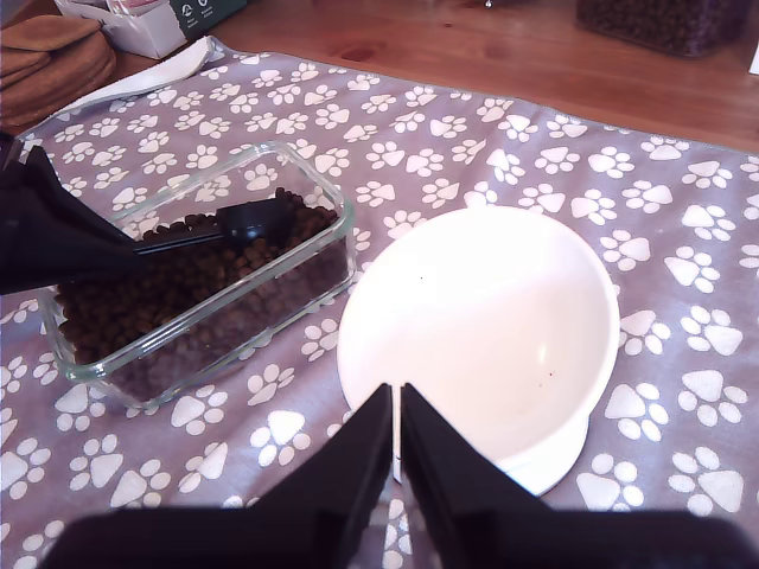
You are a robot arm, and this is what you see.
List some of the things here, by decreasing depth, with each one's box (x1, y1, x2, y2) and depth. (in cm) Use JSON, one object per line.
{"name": "brown wooden coaster", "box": [0, 14, 101, 51], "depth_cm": 63.9}
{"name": "white cardboard box", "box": [56, 0, 187, 59], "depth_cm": 63.8}
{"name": "paw print tablecloth", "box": [0, 44, 759, 569], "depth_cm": 35.7}
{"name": "clear container of kibble", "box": [39, 142, 355, 409], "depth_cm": 31.5}
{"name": "white bowl", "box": [337, 207, 619, 494], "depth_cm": 27.2}

